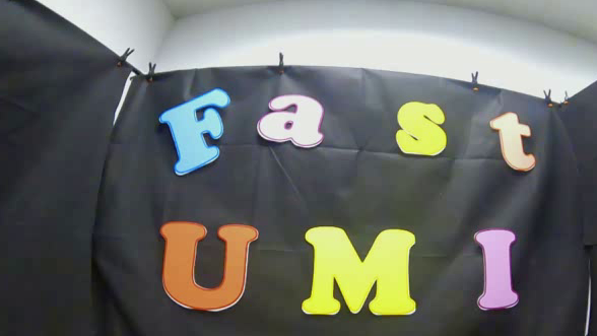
depth from camera for the spot at pixel (503, 325)
(in centimetres)

73.9 cm

Please compare the spot at pixel (291, 45) and the spot at pixel (467, 175) and say which is nearer to the camera.

The spot at pixel (467, 175)

Find the depth of the spot at pixel (438, 99). (in centimetres)

114.8 cm

Figure out the depth difference between the spot at pixel (442, 42) and the closer spot at pixel (156, 266)
(in centimetres)

51.7 cm

The spot at pixel (196, 177) — depth, in centimetres?

103.1 cm

